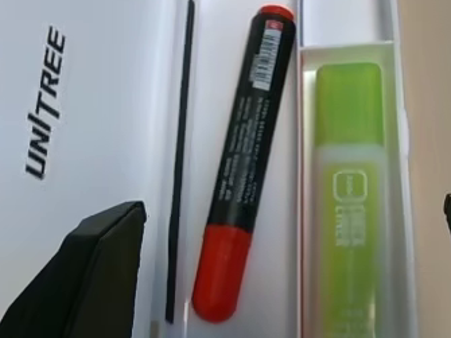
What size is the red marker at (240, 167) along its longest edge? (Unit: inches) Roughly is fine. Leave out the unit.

5

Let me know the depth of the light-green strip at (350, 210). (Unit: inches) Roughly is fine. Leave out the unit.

7

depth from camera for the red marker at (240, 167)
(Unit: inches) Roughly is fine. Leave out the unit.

8

